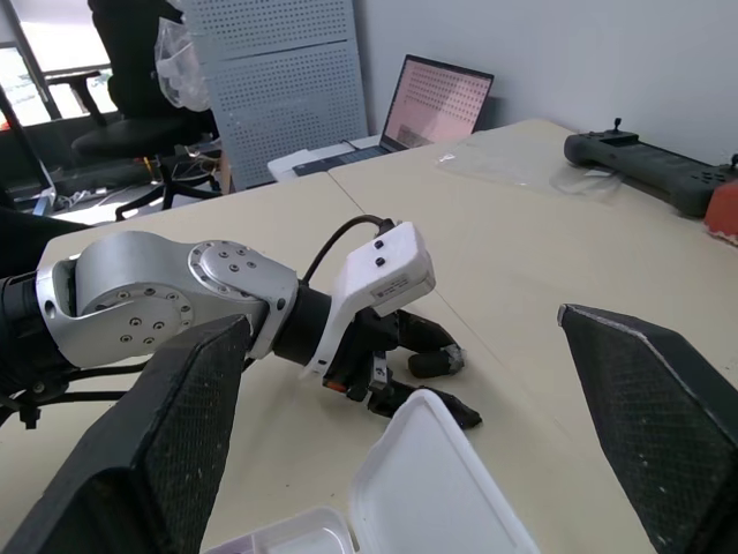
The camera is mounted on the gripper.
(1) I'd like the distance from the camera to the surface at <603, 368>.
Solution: 0.09 m
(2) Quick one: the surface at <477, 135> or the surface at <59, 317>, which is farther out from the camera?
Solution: The surface at <477, 135>
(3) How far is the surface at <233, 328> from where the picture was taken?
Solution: 0.09 m
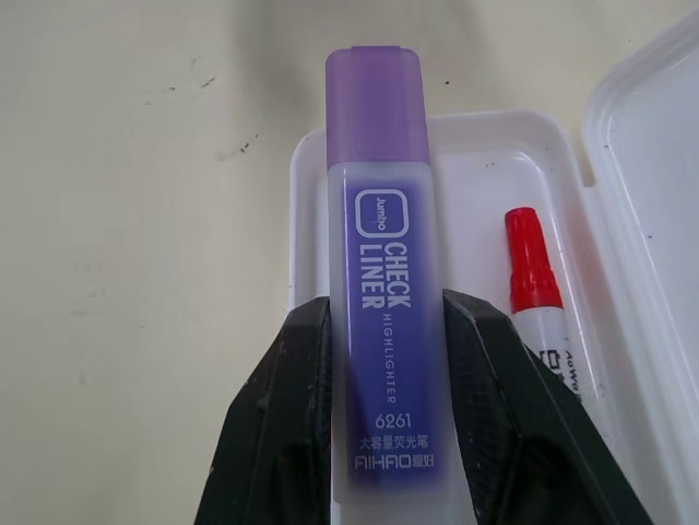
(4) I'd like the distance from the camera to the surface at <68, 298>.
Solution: 0.14 m
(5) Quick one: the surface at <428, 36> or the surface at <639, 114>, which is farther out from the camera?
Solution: The surface at <428, 36>
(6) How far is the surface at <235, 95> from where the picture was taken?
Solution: 0.18 m
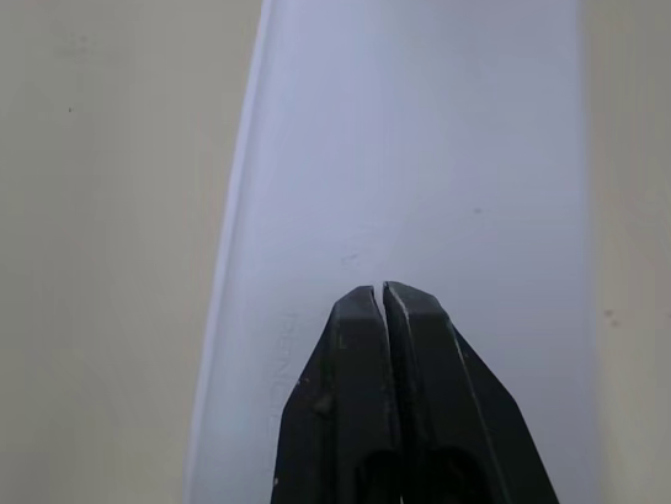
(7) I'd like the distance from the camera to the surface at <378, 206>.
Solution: 0.11 m
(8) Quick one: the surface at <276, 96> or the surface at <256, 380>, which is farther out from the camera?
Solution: The surface at <276, 96>
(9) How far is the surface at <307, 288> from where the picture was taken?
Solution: 0.11 m
